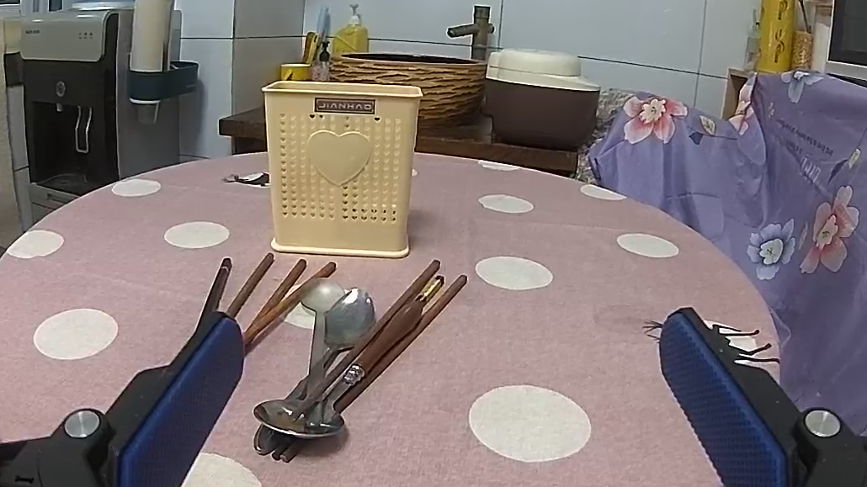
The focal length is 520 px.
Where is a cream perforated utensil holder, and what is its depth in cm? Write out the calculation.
Location: (339, 141)
Edges: (269, 166), (411, 171)
Span in the image = sqrt((411 - 269)**2 + (171 - 166)**2) = 142 px
True span ~ 13.1 cm
Distance from the camera = focal length * true span / span in the image = 520 * 13.1 / 142 = 48.0 cm
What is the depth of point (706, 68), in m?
1.374
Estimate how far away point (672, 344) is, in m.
0.102
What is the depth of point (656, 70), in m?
1.399
